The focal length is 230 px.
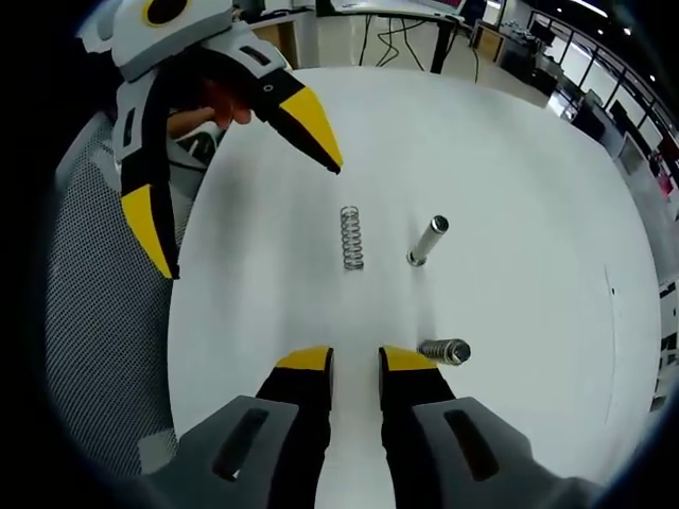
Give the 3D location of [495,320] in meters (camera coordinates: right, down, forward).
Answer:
(0.125, 0.060, 0.155)

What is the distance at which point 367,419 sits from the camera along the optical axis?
12.8cm

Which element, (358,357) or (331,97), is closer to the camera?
(358,357)

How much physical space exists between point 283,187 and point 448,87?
36.8cm

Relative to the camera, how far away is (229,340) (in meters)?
0.151

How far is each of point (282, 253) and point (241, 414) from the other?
0.142m

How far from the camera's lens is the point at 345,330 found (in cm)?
15.6

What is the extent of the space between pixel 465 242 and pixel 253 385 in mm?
214

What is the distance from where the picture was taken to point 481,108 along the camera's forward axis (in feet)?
0.947

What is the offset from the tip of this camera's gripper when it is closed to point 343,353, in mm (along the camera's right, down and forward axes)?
(-8, 12, 24)

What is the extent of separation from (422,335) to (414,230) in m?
0.088

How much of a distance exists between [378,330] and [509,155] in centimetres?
29.6

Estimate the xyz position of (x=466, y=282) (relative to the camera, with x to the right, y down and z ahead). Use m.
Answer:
(0.099, 0.027, 0.169)

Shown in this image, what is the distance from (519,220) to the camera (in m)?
0.195

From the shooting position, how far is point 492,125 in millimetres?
268

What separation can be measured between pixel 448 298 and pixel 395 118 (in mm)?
233

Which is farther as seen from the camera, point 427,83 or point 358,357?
point 427,83

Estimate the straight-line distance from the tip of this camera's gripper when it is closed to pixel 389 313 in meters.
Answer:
0.047

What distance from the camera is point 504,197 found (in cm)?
20.7

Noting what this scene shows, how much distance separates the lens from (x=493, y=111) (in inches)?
11.38

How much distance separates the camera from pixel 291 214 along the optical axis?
19.6 cm

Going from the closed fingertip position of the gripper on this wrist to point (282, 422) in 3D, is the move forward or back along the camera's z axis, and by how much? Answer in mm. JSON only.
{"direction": "back", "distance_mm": 77}

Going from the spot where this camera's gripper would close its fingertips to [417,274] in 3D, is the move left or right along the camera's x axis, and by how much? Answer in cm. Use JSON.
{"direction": "right", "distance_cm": 5.1}

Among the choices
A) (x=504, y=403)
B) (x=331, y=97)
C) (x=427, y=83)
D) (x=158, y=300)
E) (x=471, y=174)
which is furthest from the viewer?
(x=427, y=83)

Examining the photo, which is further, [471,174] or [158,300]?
[471,174]

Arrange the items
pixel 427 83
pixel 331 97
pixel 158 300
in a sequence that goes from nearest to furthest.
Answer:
pixel 158 300, pixel 331 97, pixel 427 83

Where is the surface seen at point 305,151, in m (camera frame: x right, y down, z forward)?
(-0.024, -0.055, 0.115)
